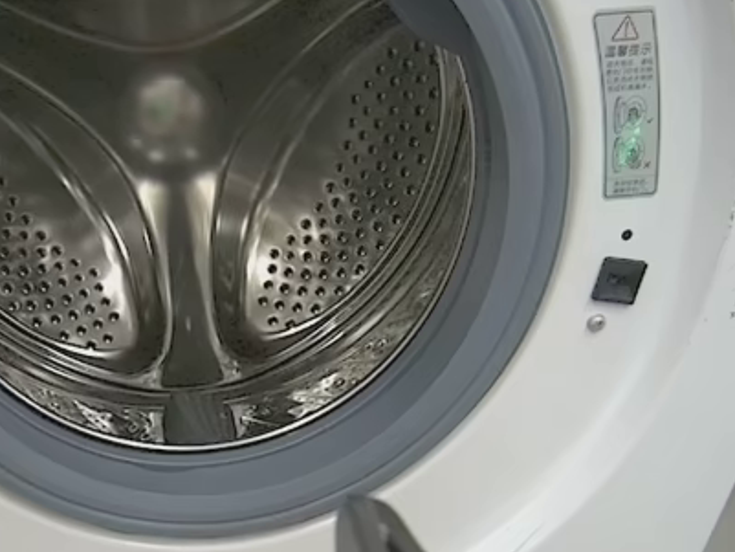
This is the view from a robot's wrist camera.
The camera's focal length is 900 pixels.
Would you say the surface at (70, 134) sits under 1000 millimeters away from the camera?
Yes
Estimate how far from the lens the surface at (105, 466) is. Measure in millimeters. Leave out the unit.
436
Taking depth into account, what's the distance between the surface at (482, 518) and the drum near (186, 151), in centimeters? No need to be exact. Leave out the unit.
35
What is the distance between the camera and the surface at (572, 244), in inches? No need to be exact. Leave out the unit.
17
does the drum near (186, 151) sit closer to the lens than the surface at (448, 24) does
No
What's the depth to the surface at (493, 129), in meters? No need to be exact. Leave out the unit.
0.41
